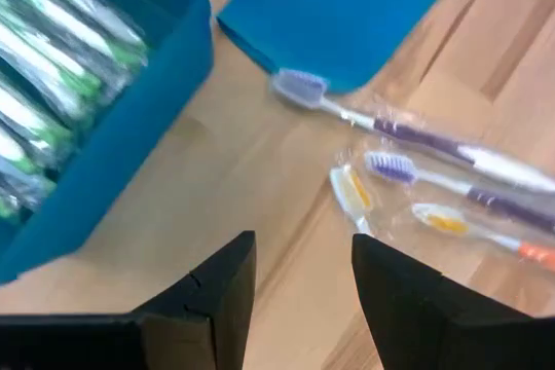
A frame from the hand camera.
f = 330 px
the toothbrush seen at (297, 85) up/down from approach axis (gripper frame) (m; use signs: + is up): 0.045
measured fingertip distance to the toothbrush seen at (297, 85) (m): 0.117
